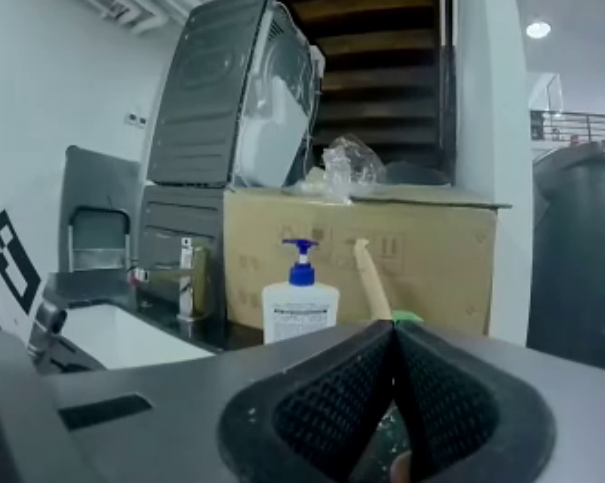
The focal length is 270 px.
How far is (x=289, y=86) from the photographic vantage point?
1.123m

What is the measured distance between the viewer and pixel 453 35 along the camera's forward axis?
4.657 ft

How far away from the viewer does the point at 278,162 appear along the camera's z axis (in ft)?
3.549

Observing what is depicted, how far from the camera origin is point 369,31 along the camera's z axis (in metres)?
1.524

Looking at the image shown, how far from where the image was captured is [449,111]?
1797mm

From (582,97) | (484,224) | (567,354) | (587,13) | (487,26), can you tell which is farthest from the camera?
(582,97)

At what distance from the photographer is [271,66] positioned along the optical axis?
100.0 cm

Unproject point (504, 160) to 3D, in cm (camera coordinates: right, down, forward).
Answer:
(45.3, -17.6, 49.2)

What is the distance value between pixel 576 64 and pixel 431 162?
157.89 inches

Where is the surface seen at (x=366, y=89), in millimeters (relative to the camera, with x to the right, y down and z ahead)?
(435, -1155, 1858)

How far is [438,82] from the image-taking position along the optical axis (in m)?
1.534

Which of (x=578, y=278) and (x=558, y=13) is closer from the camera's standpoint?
(x=578, y=278)

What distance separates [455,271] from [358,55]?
184.1cm

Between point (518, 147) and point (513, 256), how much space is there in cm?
26.2

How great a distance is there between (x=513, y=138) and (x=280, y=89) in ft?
2.949

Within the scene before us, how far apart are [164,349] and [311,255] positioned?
1.173 feet

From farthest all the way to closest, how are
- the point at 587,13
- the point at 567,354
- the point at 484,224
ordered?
the point at 587,13 → the point at 567,354 → the point at 484,224

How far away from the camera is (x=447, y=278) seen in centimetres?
38.9

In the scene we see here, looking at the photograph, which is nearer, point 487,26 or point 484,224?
point 484,224

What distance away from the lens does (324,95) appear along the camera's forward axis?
6.785 feet

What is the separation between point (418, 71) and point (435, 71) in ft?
0.401

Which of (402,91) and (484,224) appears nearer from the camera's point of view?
(484,224)

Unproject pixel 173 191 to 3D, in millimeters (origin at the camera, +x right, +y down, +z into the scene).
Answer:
(-501, -175, 1070)
